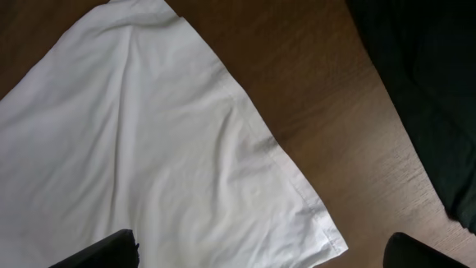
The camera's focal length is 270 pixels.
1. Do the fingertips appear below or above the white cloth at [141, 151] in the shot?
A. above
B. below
B.
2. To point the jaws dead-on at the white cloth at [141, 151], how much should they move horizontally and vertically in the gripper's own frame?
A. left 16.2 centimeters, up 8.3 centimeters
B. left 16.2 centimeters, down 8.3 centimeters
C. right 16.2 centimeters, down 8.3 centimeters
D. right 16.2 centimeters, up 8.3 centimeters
B.
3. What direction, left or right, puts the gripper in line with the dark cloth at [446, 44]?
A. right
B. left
A.
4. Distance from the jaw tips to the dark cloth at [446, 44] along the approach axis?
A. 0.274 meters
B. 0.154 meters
A.
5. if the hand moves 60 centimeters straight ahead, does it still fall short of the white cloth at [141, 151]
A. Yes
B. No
B.
